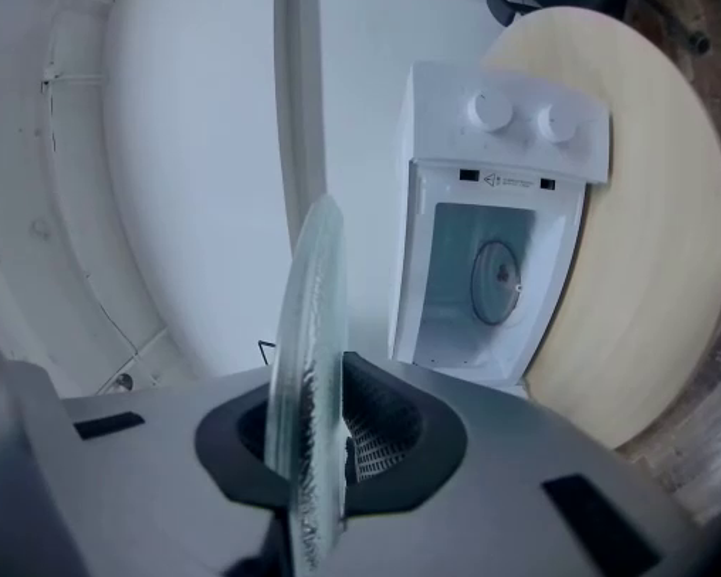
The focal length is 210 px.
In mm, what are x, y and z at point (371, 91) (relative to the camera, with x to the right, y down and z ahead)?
(59, -809, 668)

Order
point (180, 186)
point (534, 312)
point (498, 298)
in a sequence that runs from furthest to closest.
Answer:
1. point (180, 186)
2. point (498, 298)
3. point (534, 312)

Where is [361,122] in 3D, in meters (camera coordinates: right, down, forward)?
(0.013, -0.704, 0.752)

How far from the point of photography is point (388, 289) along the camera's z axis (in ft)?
4.050

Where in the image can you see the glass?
(315,363)

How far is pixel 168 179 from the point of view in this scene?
2.843ft

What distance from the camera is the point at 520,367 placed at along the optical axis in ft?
1.055

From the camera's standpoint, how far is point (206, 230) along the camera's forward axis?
1.026 meters

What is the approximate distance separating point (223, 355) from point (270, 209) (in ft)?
4.999

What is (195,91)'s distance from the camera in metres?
0.590

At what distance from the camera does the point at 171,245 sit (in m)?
1.135

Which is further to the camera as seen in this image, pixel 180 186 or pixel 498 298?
pixel 180 186

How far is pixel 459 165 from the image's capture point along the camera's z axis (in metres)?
0.191

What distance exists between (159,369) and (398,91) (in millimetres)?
3077

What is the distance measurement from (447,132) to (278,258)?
1038 mm

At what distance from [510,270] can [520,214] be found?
0.104 m

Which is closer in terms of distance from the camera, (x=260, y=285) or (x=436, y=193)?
(x=436, y=193)

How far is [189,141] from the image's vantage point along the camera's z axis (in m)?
0.739
